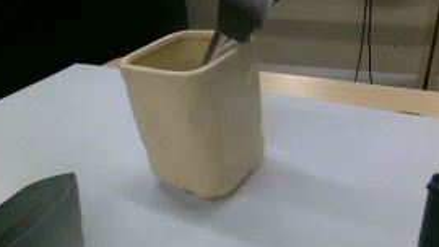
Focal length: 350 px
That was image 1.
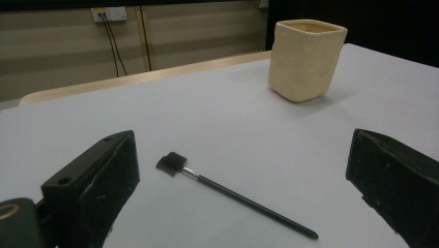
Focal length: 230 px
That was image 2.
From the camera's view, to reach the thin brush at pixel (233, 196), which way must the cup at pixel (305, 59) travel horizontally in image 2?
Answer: left
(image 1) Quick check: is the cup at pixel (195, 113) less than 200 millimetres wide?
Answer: Yes
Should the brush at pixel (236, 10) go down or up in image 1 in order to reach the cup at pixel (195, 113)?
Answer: down
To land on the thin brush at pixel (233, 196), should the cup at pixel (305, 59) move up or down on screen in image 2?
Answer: down
